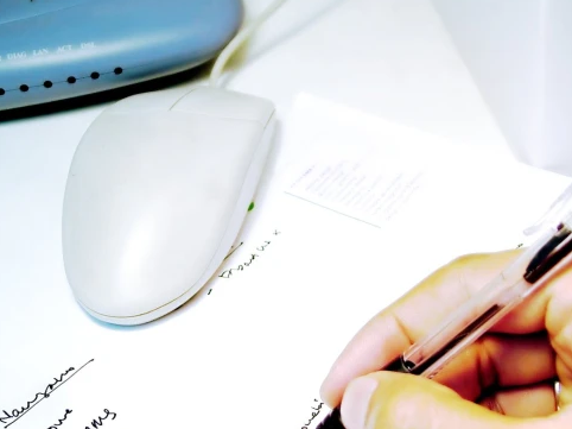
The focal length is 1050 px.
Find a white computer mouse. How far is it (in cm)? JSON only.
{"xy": [159, 199], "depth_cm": 34.7}
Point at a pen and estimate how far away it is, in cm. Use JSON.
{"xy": [533, 262], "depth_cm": 26.6}
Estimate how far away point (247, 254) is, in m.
0.367
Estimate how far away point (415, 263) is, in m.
0.356
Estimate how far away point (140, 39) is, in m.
0.416
